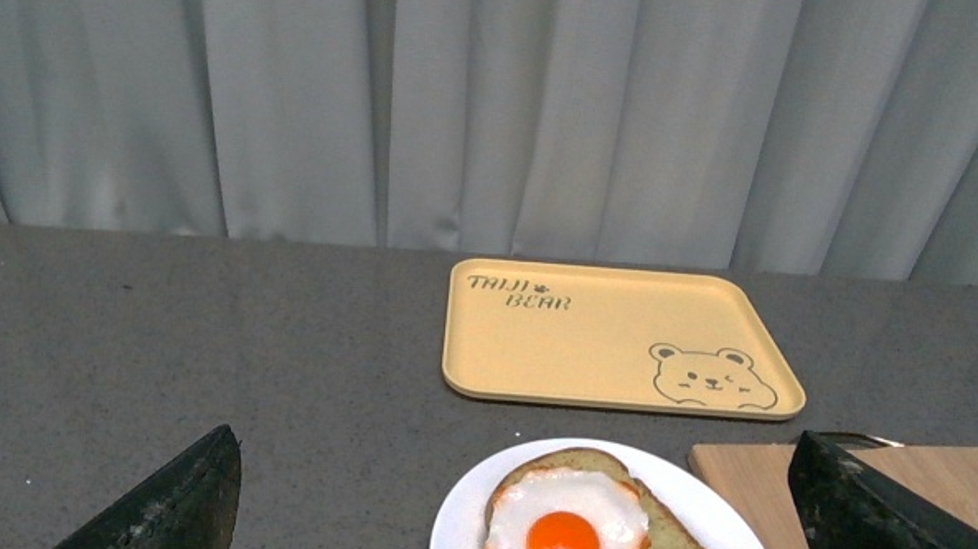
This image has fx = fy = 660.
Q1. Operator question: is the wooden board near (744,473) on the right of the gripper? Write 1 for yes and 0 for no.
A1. 1

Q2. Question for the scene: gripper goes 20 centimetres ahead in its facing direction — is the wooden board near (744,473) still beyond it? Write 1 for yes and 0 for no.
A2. 1

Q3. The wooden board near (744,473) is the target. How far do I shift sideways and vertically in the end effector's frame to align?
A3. right 20.3 centimetres / down 25.8 centimetres

